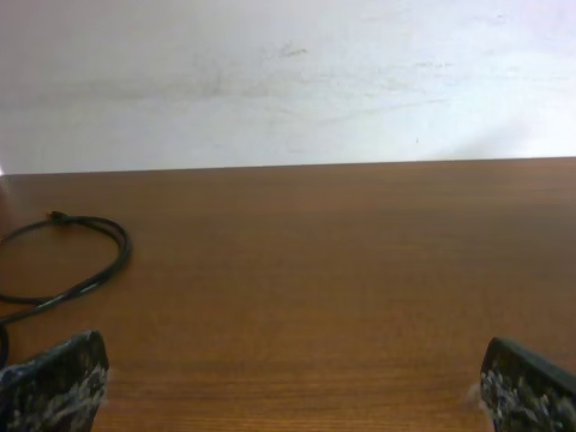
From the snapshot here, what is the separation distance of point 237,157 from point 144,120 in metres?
0.15

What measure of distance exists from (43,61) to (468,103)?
2.065ft

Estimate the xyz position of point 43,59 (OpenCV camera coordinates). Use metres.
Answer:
(-0.360, -0.231, 0.583)

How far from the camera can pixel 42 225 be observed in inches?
20.50

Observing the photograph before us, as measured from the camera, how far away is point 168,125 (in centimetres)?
61.8

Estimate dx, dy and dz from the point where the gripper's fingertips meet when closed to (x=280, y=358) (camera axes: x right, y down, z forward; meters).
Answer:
(-0.008, 0.077, 0.210)

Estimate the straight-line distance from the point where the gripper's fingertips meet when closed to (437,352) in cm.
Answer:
24.3

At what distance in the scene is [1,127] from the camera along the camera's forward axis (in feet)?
2.11

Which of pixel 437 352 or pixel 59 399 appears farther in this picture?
pixel 437 352

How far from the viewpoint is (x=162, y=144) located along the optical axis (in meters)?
0.63

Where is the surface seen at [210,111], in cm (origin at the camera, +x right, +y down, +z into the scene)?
(-11.8, -16.0, 60.0)

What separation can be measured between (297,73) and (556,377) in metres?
0.55

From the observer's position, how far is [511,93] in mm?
547

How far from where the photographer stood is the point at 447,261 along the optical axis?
1.289ft

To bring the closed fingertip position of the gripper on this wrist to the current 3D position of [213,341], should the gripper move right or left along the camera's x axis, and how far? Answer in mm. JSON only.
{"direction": "left", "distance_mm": 65}

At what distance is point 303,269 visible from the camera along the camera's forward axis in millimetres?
399

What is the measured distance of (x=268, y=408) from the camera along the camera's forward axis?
0.882ft

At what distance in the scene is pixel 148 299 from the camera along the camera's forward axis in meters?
0.38

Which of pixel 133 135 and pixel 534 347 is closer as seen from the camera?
pixel 534 347

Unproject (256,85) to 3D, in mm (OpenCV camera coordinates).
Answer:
(-46, -191, 575)

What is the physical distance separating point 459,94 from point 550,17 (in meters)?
0.14

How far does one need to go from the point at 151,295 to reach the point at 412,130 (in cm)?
43.4

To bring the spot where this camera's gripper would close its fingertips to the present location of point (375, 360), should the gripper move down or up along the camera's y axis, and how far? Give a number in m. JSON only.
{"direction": "down", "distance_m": 0.077}

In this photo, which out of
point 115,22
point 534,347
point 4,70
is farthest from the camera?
point 4,70

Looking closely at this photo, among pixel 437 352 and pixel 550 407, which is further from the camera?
pixel 437 352

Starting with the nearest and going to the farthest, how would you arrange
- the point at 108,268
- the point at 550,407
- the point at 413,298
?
the point at 550,407
the point at 413,298
the point at 108,268

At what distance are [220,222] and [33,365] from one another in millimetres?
419
